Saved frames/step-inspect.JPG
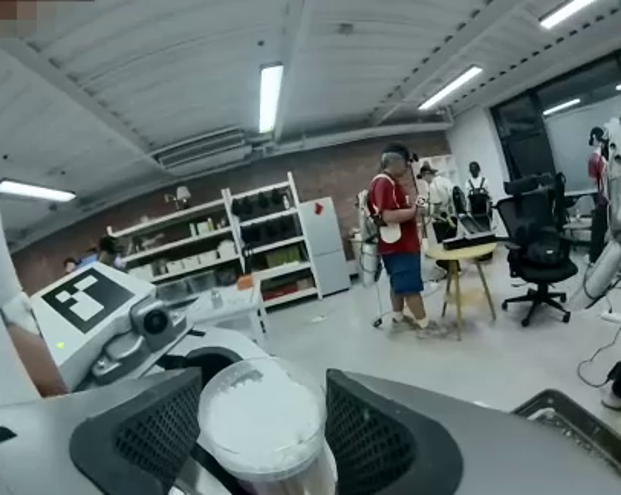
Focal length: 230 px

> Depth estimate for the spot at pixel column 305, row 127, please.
13.1 ft
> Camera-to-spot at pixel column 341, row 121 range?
13.6 ft
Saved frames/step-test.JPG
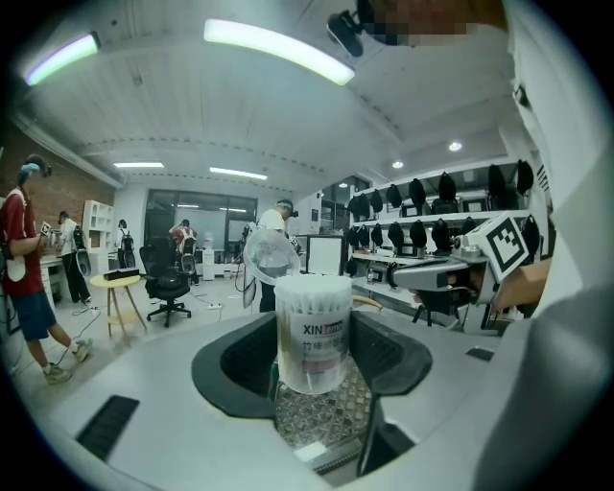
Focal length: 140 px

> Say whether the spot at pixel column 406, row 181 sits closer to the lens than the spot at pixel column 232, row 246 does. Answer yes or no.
Yes
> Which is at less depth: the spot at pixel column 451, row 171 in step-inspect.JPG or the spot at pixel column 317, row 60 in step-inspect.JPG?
The spot at pixel column 317, row 60 in step-inspect.JPG
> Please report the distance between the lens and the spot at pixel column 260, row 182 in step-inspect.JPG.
13.2 ft
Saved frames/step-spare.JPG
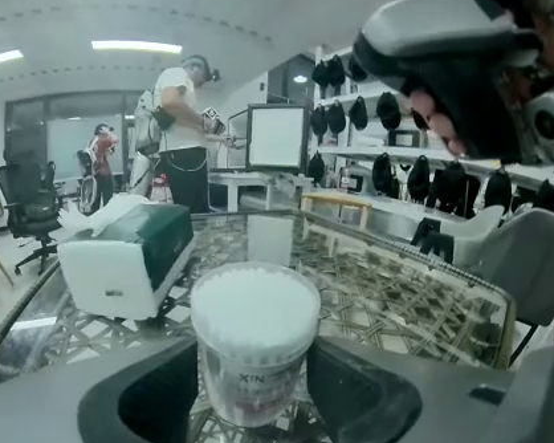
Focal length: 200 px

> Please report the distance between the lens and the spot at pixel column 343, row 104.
5.1 ft
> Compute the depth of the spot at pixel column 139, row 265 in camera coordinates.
0.4 ft
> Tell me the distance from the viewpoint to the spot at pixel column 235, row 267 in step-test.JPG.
13.2 ft
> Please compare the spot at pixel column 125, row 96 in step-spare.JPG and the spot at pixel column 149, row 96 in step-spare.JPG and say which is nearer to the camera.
The spot at pixel column 149, row 96 in step-spare.JPG
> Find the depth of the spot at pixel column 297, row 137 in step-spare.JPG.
4.2 ft
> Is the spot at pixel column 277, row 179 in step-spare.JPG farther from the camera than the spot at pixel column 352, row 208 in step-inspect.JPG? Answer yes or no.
No
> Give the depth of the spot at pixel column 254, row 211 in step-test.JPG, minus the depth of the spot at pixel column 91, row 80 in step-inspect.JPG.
11.4 ft
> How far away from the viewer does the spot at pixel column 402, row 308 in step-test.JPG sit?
6.1 ft
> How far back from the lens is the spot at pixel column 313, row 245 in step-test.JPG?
5.2 ft
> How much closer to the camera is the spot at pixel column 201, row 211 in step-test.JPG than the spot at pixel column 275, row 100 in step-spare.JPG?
4.5 ft
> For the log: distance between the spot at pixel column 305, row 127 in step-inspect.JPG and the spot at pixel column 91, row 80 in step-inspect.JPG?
11.0 ft
